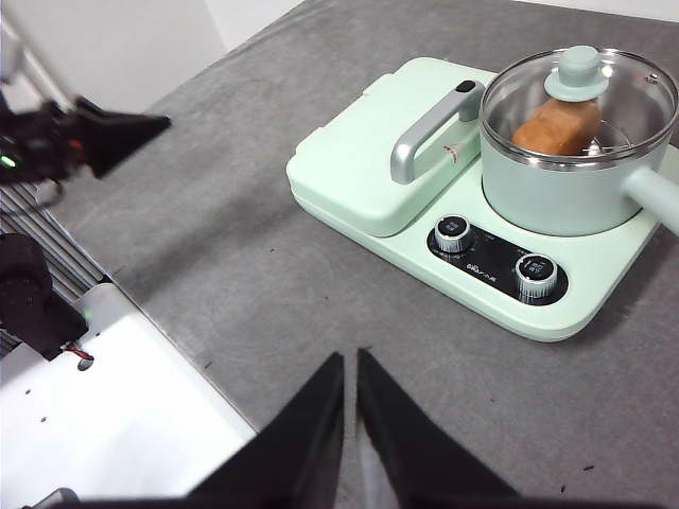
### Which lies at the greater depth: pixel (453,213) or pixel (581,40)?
pixel (581,40)

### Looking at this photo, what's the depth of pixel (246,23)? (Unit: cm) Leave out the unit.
146.6

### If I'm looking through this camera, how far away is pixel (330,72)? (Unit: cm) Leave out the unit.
81.8

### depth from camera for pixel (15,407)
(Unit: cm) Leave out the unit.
53.0

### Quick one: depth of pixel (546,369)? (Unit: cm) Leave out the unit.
41.8

